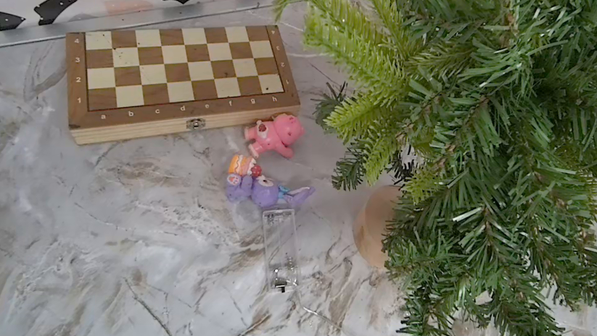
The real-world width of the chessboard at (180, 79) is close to 123 millimeters.
